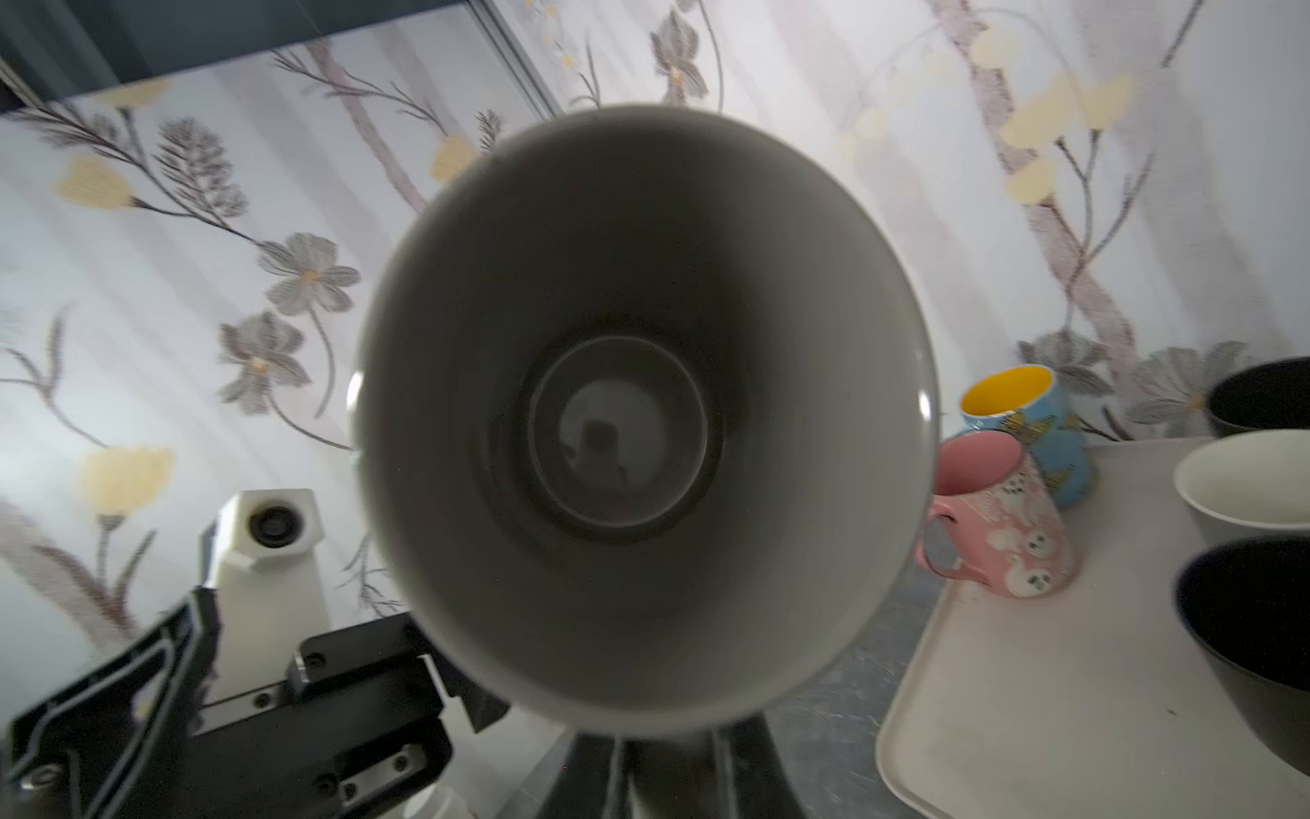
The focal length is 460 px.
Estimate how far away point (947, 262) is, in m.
0.530
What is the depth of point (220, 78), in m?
0.597
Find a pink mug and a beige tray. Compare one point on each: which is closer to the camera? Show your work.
Pink mug: at (993, 507), depth ≈ 37.4 cm
Beige tray: at (1061, 709), depth ≈ 32.8 cm
Compare the depths: 32.8 < 37.4
Closer to the camera: beige tray
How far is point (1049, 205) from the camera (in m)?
0.442
